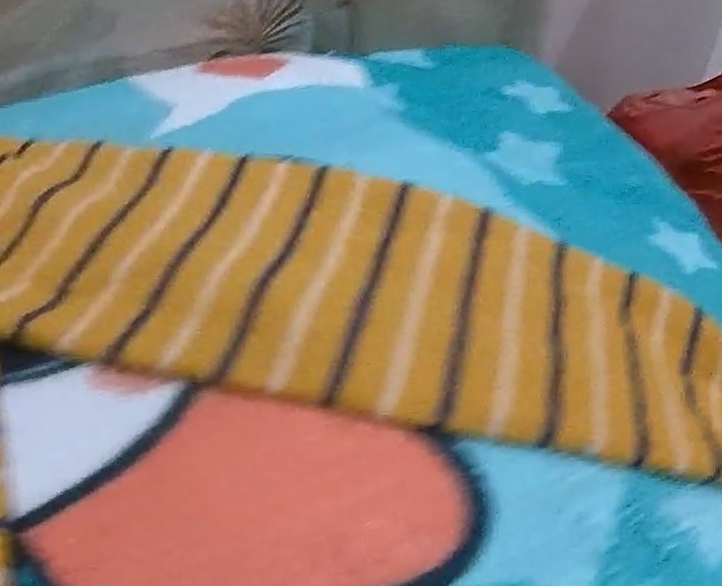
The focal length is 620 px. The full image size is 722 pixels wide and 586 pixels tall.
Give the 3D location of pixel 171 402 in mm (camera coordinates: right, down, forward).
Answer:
(-75, 42, 235)

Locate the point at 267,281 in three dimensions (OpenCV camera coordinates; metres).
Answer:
(-0.041, -0.005, 0.274)

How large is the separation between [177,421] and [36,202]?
14.3 centimetres

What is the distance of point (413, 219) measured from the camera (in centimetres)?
32.2

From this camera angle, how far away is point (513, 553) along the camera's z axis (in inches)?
8.52

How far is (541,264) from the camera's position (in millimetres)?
320

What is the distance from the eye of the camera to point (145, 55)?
40.8 centimetres

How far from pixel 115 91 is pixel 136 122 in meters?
0.046

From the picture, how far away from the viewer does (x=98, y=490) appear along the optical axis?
0.663 feet

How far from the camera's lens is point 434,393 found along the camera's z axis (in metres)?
0.253

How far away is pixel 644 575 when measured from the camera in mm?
217

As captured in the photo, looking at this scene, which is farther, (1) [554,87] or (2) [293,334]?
(1) [554,87]

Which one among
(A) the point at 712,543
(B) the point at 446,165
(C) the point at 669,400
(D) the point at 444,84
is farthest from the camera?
(D) the point at 444,84

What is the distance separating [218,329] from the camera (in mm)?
252

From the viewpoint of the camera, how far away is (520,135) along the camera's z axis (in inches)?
17.49

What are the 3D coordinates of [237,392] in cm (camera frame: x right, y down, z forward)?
(-4.9, 3.9, 24.2)

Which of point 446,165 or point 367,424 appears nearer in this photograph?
point 367,424

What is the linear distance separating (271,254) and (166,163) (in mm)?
88

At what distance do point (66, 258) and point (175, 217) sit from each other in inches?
2.23

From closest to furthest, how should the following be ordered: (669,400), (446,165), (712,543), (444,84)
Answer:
(712,543), (669,400), (446,165), (444,84)

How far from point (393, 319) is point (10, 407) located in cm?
16.6

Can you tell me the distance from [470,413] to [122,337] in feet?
0.479

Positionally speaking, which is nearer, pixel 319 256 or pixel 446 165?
pixel 319 256
